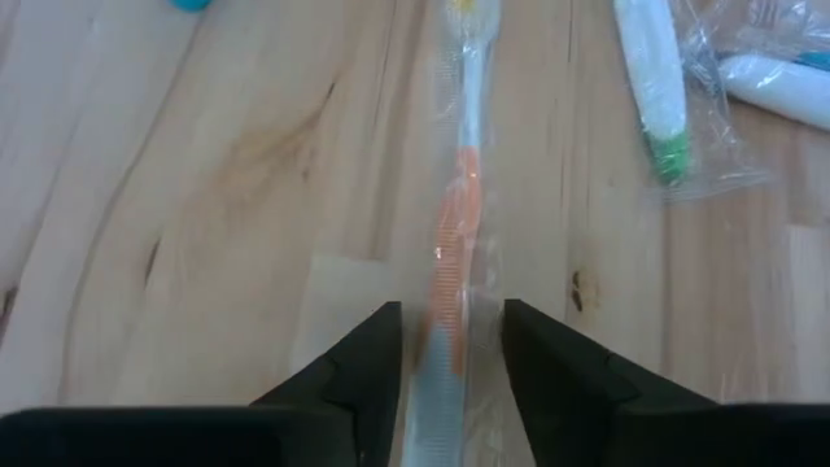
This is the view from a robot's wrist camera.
[request] Do you need to move left to be aligned with the toothbrush seen at (658, 51)? (yes/no)
[reply] No.
[request] what is distance of the toothbrush seen at (658, 51) to the camera
I need it in cm.
[reply] 12.4 cm.
[request] Relative to the claw's center line in the wrist camera, how far up or down is the toothbrush seen at (658, 51)? I need it in cm.
[reply] 6.5 cm up.
